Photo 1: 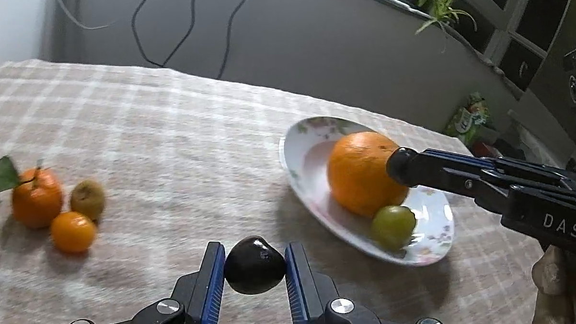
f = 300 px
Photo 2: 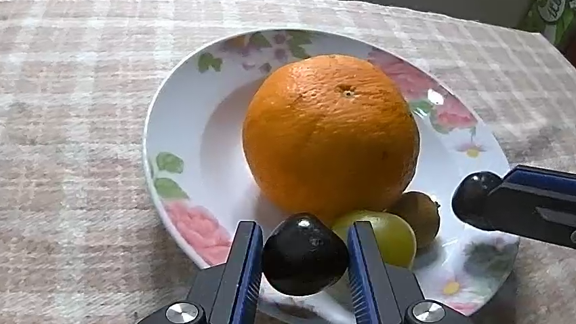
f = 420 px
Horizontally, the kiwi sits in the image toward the right.
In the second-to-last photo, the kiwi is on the left.
